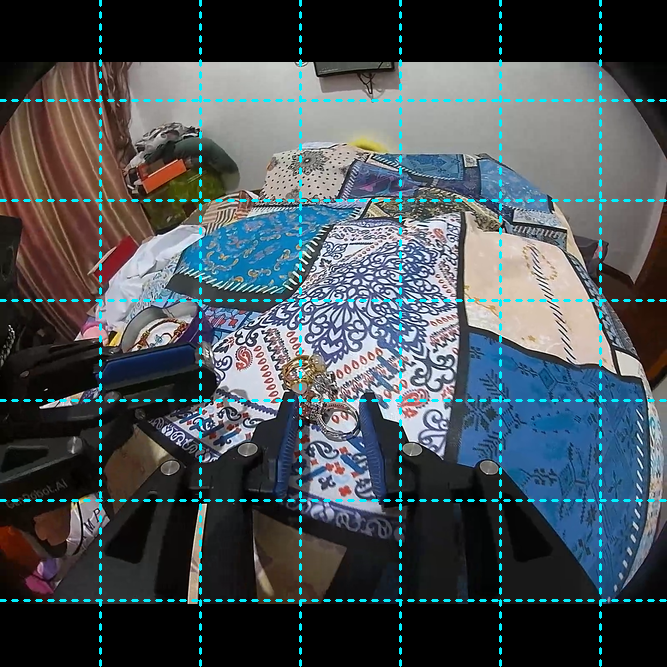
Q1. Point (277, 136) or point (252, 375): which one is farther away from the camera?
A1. Point (277, 136)

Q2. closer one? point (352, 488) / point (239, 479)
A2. Point (239, 479)

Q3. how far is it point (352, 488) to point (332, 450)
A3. About 0.9 inches

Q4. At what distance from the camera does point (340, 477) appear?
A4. About 3.8 inches

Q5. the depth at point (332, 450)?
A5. About 4.4 inches

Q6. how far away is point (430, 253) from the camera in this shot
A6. About 7.6 inches

